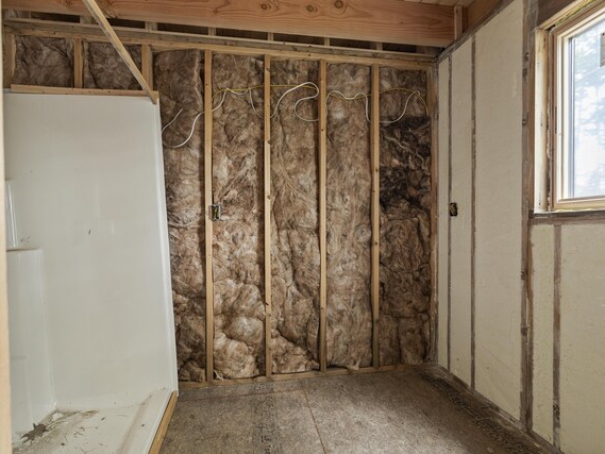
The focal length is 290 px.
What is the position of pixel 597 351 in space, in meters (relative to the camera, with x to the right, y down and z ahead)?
(1.29, 0.54, 1.28)

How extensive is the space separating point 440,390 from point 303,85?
242 cm

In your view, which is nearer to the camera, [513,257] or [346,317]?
[513,257]

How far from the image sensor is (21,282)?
1645 millimetres

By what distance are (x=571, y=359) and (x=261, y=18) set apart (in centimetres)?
263

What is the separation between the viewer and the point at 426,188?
2348mm

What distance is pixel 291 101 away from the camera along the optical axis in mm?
2232

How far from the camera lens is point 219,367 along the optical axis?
2.16 metres

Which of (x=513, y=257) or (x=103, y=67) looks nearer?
(x=513, y=257)

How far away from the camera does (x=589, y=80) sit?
139 cm

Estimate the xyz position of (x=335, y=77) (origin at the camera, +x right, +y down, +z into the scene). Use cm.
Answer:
(26, -116, 227)

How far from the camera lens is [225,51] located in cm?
213

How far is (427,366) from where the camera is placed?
235 cm

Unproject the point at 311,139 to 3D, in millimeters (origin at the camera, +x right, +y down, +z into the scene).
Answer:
(66, -673, 2251)

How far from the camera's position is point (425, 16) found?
2.11 meters

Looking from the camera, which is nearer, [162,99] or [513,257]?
[513,257]

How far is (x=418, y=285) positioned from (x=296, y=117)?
64.8 inches

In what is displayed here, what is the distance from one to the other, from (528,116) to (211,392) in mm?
2589

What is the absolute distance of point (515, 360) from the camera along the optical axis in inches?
64.8

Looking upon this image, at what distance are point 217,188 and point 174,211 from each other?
0.34m

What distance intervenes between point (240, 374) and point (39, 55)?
2.61 meters
